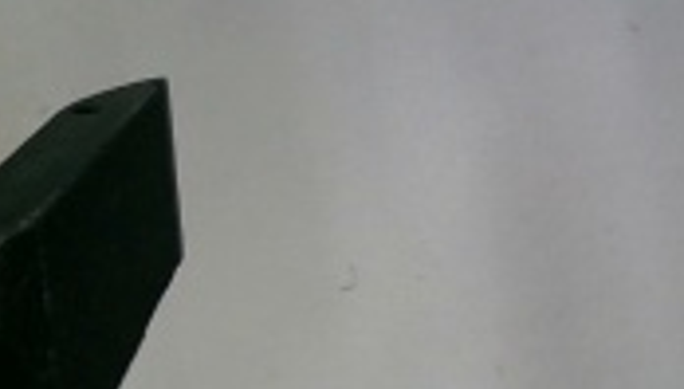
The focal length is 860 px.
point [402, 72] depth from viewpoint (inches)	9.9
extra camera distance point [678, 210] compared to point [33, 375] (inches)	7.0
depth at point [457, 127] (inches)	10.0
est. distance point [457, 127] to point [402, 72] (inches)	0.9
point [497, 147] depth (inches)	10.0
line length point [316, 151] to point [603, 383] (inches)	4.4
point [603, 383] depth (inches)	10.4
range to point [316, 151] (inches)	10.2
